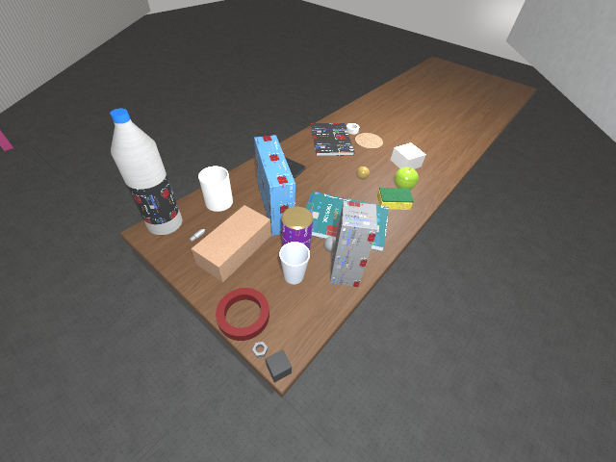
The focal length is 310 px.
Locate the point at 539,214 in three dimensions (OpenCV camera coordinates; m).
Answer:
(1.515, -0.110, 2.028)

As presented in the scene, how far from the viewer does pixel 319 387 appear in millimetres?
1254

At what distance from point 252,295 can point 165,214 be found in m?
0.30

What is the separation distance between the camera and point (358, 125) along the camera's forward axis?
1186 mm

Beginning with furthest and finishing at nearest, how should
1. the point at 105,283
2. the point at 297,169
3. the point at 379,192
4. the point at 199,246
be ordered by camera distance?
the point at 105,283
the point at 297,169
the point at 379,192
the point at 199,246

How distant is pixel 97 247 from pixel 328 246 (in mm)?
1464

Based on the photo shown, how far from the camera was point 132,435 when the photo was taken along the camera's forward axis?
1.11 m

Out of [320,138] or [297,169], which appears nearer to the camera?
[297,169]

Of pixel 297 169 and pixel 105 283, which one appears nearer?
pixel 297 169

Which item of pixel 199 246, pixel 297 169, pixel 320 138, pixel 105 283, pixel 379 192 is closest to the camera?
pixel 199 246

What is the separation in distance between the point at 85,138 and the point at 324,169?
219.2 centimetres

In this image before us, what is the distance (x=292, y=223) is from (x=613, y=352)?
5.611ft

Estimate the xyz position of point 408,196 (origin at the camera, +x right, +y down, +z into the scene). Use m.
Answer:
(0.292, -0.099, 0.901)

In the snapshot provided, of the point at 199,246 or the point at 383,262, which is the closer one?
the point at 199,246

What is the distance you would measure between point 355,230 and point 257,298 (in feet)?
0.85

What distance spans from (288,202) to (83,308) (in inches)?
49.77

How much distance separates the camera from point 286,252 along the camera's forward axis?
0.70 m

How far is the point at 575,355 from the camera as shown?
140.4cm

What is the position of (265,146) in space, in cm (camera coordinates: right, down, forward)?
(-11.0, -21.7, 79.7)

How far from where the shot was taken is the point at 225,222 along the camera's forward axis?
29.74 inches

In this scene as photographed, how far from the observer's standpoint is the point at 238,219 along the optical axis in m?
0.76

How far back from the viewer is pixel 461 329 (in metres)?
1.46

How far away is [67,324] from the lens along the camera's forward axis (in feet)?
4.48
